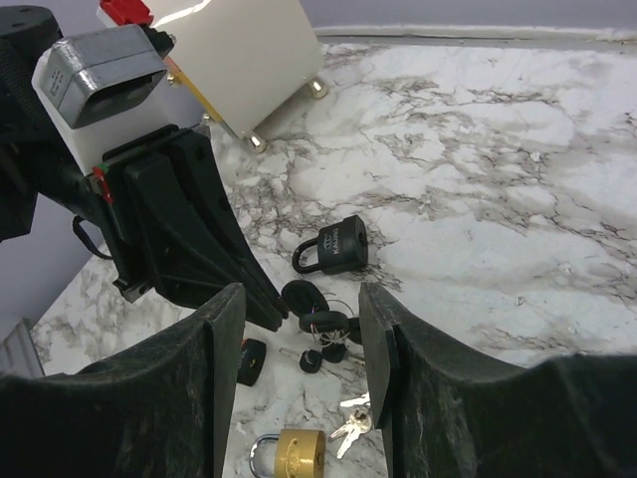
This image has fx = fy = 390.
**If you slide a card upward over the picture from the bottom, which of the brass padlock at (290, 455) or the black padlock at (335, 246) disappears later?**
the black padlock

**Which of the brass padlock at (290, 455) or the black padlock at (335, 246) would a wiper moving downward from the image's top border reach sooner?**
the black padlock

